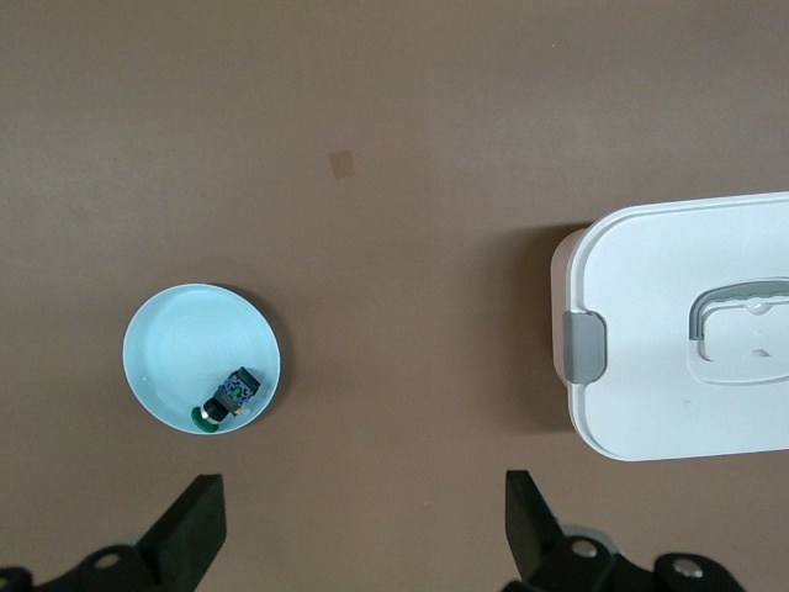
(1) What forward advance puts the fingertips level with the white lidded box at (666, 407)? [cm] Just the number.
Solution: 26.9
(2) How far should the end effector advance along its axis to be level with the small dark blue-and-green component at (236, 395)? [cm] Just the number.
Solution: 38.6
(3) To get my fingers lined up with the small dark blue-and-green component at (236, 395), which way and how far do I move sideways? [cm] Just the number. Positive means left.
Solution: 18.0
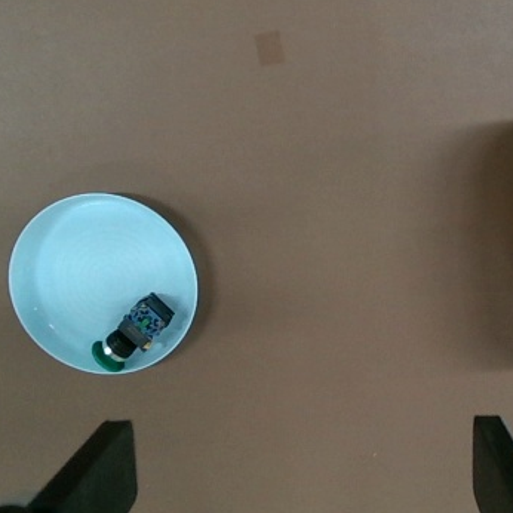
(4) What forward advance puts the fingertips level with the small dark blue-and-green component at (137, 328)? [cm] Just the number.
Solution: 38.6
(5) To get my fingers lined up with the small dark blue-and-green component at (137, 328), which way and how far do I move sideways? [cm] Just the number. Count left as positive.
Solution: 19.2
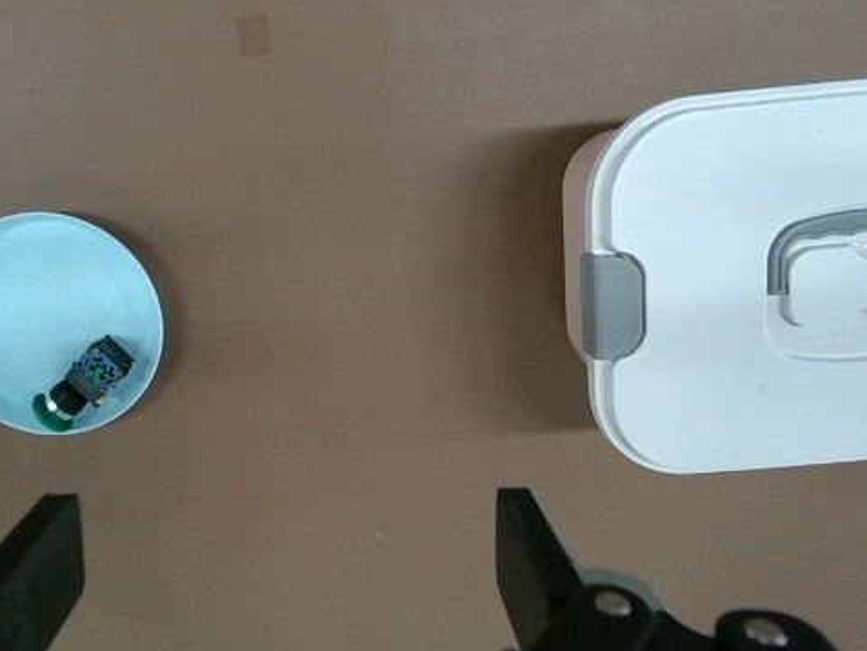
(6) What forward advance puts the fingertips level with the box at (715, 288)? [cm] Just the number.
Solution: 26.2
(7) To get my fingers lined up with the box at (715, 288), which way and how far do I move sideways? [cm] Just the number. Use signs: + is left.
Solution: -23.8
